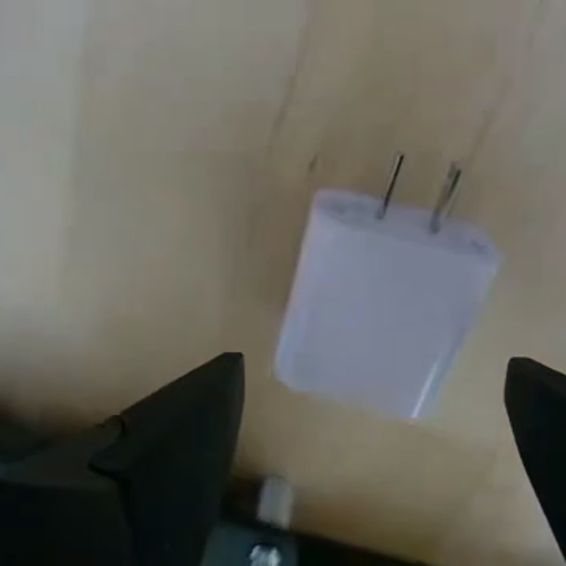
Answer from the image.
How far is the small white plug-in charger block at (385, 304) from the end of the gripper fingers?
16 mm
